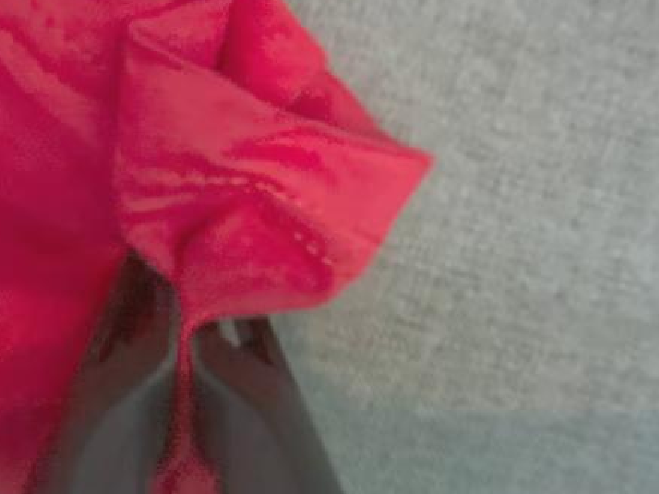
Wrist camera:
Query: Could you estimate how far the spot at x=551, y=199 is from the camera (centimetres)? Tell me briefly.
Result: From where the picture was taken, the spot at x=551, y=199 is about 10.7 centimetres away.
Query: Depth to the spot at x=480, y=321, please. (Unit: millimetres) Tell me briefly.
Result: From where the picture was taken, the spot at x=480, y=321 is about 110 millimetres away.
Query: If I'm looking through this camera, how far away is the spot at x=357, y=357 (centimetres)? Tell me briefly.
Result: From the lens, the spot at x=357, y=357 is about 10.6 centimetres away.
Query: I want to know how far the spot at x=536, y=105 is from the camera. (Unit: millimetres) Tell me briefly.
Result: The spot at x=536, y=105 is at a depth of 103 millimetres.
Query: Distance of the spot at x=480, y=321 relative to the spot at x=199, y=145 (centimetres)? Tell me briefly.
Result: The distance of the spot at x=199, y=145 from the spot at x=480, y=321 is about 4.8 centimetres.
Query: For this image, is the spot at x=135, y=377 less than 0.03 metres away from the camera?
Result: No.
